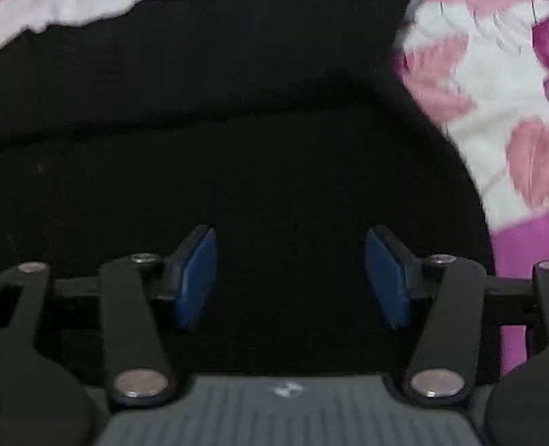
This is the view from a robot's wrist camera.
What's the range from the camera to the surface at (203,328)?
[A] 122 mm
[B] 201 mm
[C] 542 mm
[D] 330 mm
B
What's the range from the camera to the surface at (123,73)?
[A] 651 mm
[B] 332 mm
[C] 86 mm
[D] 169 mm
B
What's the range from the camera to the surface at (88,22)?
[A] 412 mm
[B] 210 mm
[C] 107 mm
A
What's the range from the camera to the surface at (231,236)?
[A] 765 mm
[B] 334 mm
[C] 505 mm
[D] 220 mm
D
What's the range from the camera to the surface at (435,221)?
[A] 46 mm
[B] 404 mm
[C] 95 mm
[D] 196 mm
D
